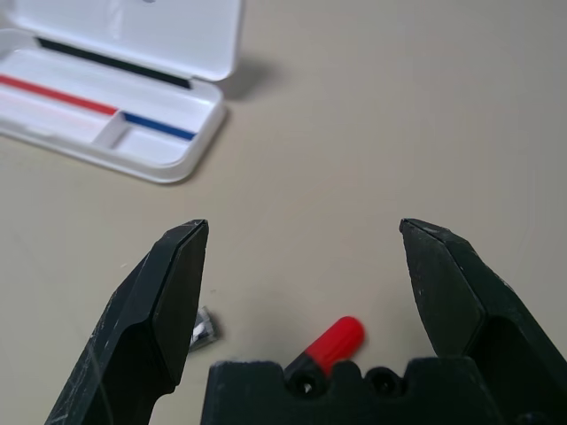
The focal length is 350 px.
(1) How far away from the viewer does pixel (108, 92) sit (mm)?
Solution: I'd say 262 mm.
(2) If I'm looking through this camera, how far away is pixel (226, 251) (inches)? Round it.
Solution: 8 in, roughly.
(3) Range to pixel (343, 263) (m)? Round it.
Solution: I'd say 0.21 m.
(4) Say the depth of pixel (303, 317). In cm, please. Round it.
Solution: Roughly 19 cm from the viewpoint.
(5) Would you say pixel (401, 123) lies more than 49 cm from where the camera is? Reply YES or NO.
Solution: NO.
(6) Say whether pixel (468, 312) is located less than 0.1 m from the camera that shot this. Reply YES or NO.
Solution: YES.
